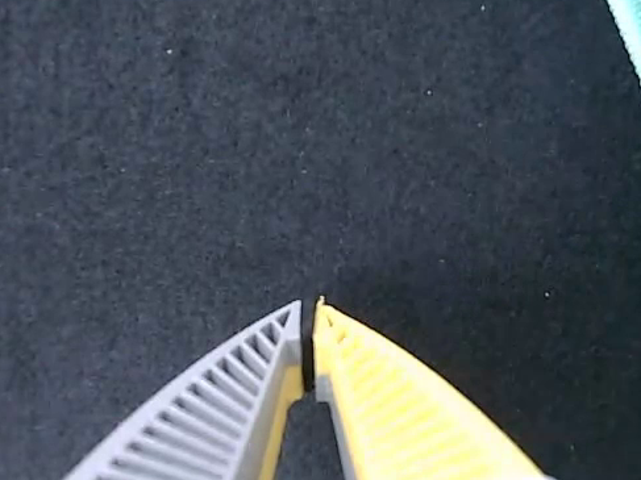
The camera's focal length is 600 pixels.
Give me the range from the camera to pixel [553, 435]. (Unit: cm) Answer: 14.4
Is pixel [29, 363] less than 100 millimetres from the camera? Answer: no
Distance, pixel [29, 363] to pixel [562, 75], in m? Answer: 0.153
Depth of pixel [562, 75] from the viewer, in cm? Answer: 14.8
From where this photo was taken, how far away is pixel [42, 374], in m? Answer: 0.155
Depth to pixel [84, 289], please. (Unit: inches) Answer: 6.1
